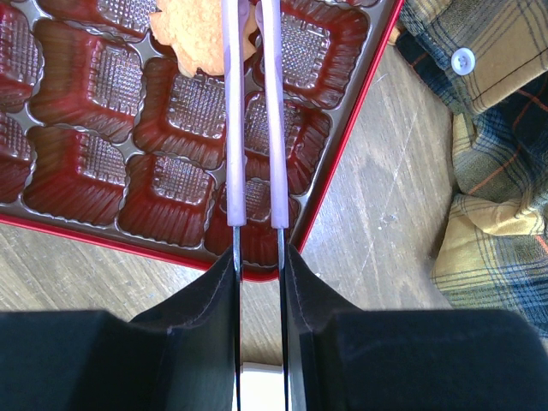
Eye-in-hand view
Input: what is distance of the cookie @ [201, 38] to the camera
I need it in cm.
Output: Approx. 13.3 centimeters.
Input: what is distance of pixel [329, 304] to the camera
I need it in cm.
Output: Approx. 8.2 centimeters.
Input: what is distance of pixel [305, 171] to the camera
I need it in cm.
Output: Approx. 16.7 centimeters.
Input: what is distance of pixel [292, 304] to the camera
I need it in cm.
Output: Approx. 8.3 centimeters.
